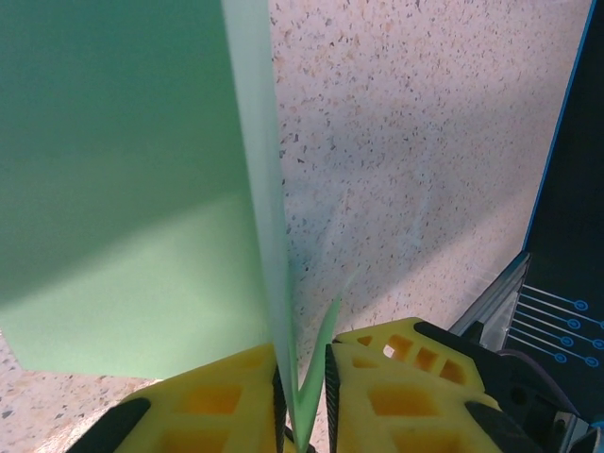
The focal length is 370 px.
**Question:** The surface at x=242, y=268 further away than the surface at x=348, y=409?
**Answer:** Yes.

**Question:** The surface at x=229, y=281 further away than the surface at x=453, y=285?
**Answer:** No.

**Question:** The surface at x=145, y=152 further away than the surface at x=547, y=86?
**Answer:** No.

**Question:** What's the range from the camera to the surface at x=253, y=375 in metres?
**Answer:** 0.072 m.

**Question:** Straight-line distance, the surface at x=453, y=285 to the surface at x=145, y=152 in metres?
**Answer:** 0.328 m.

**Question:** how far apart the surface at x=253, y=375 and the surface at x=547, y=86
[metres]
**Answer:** 0.463 m.

